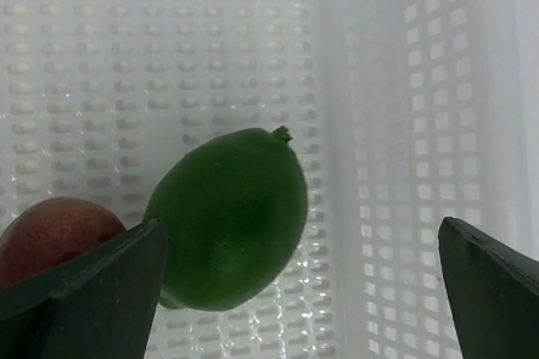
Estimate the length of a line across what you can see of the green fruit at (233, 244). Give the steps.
Real size ≈ 6.8 cm
Endpoints: (213, 139), (244, 302)
Size in pixels = √((244 − 213)² + (302 − 139)²) = 166 px
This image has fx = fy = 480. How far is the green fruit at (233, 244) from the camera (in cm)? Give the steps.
Distance = focal length × real size / size in pixels = 480 × 6.8 / 166 = 19.7 cm
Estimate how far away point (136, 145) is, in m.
0.239
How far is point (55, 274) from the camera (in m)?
0.100
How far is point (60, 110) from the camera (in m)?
0.229
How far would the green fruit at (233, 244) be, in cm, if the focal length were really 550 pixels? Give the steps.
Distance = focal length × real size / size in pixels = 550 × 6.8 / 166 = 22.5 cm
